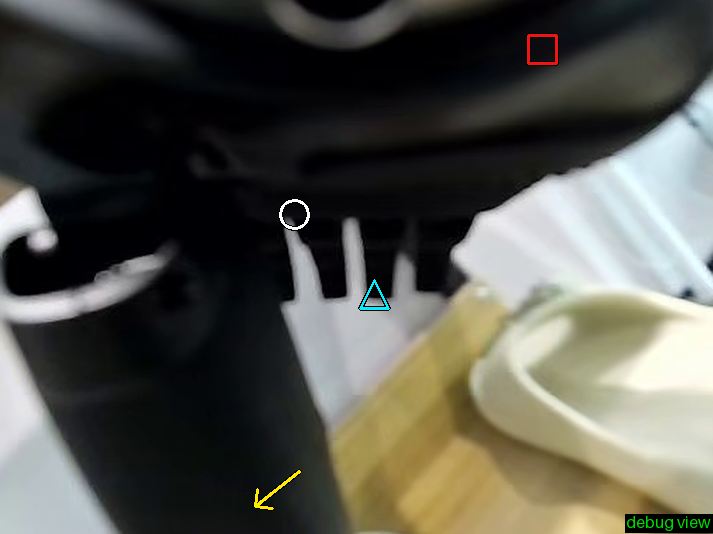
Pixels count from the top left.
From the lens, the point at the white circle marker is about 7.1 centimeters away.
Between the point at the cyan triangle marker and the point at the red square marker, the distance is 11.1 centimeters.
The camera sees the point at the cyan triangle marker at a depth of 14.9 centimeters.
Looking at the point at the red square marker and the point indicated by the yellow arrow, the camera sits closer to the point at the red square marker.
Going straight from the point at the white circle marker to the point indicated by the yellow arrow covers 4.9 centimeters.
